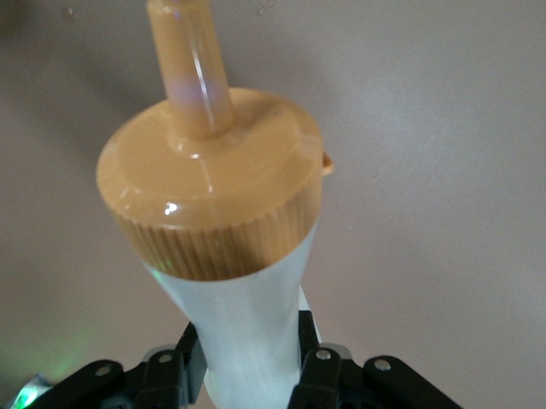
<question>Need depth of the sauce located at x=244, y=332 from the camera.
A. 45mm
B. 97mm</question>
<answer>B</answer>
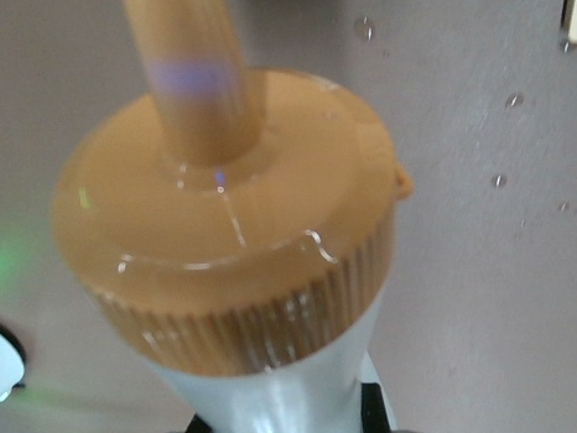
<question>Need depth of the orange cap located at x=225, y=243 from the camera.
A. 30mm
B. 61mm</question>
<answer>B</answer>
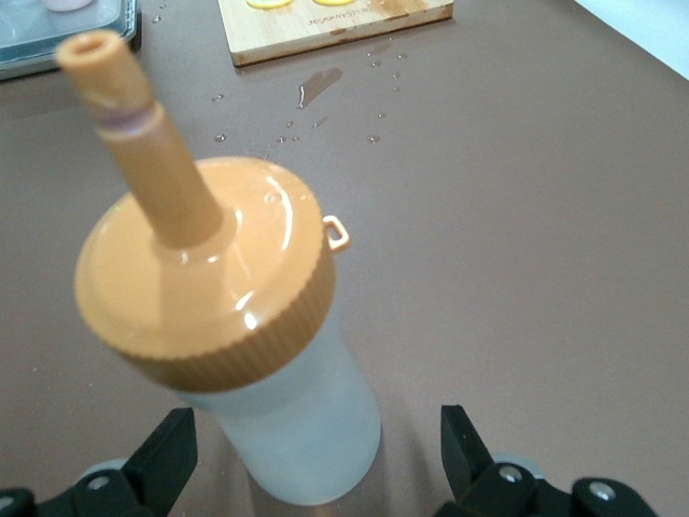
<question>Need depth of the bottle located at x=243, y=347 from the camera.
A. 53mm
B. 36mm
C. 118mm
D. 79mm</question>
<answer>D</answer>
